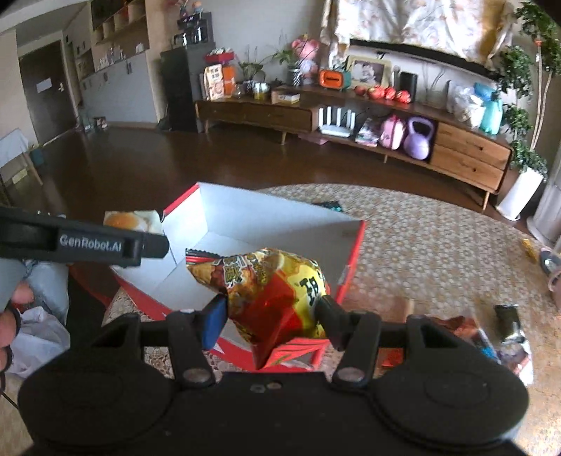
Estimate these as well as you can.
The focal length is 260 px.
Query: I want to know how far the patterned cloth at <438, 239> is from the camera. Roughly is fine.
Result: The patterned cloth at <438, 239> sits about 0.4 meters away.
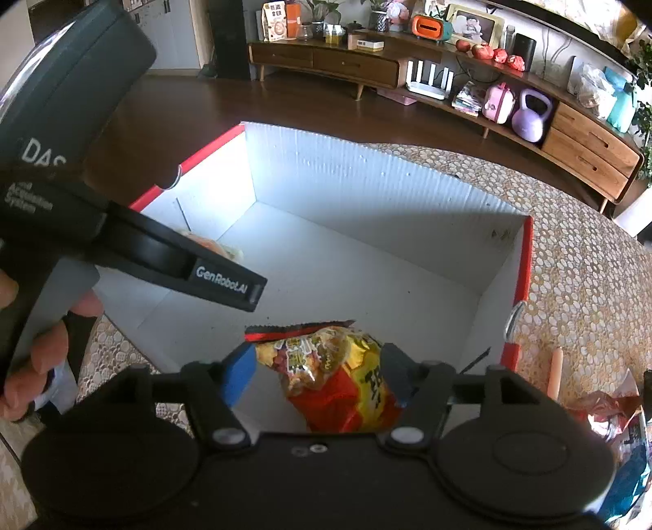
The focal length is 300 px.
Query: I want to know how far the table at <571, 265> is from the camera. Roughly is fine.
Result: The table at <571, 265> sits about 0.3 meters away.
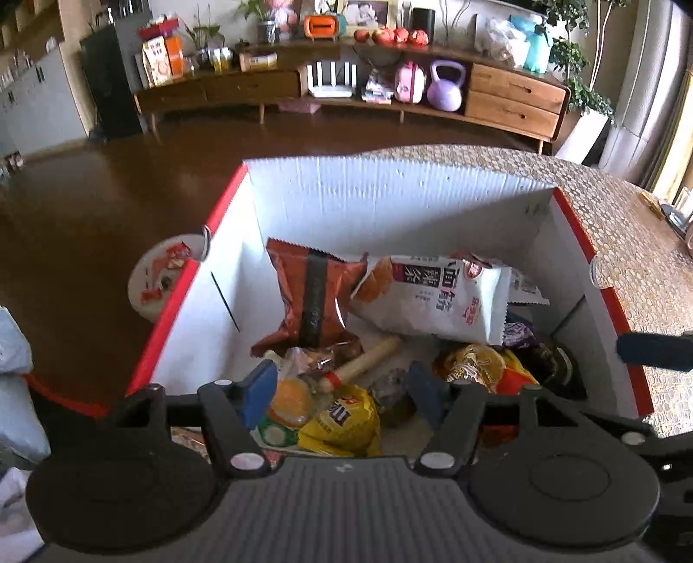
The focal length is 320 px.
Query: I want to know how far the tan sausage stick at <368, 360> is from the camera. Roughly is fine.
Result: The tan sausage stick at <368, 360> sits about 0.2 meters away.
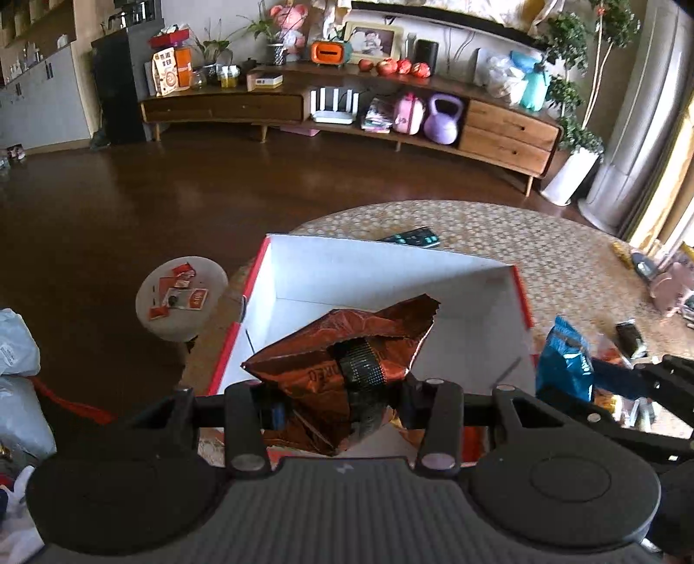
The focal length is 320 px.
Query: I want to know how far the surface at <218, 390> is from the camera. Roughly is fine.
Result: The surface at <218, 390> sits about 0.2 meters away.
